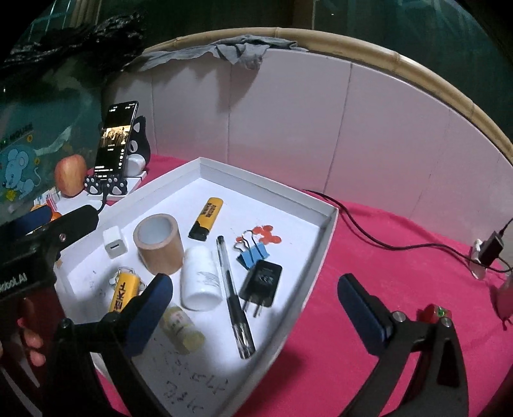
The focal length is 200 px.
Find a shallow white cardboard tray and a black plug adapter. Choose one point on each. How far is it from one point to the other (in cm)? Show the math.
Shallow white cardboard tray: pixel (323, 225), depth ≈ 27.3 cm
Black plug adapter: pixel (262, 282), depth ≈ 18.0 cm
Offset across the image ≈ 10.5 cm
Depth offset = 27.3 - 18.0 = 9.3 cm
Total distance = √(offset across the image² + depth offset²) = √(10.5² + 9.3²) = 14.0 cm
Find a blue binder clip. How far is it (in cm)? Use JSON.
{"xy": [253, 255], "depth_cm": 21.7}
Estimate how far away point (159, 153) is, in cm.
41.9
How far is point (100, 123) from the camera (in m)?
0.269
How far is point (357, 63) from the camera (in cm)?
22.2
